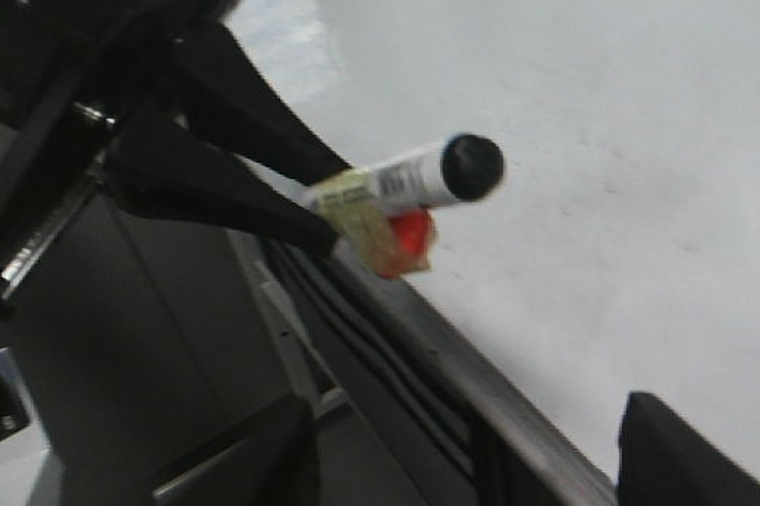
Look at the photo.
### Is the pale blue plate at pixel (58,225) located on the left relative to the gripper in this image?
Pale blue plate not found

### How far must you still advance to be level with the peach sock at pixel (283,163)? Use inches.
No peach sock visible

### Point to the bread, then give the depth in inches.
Not in this picture

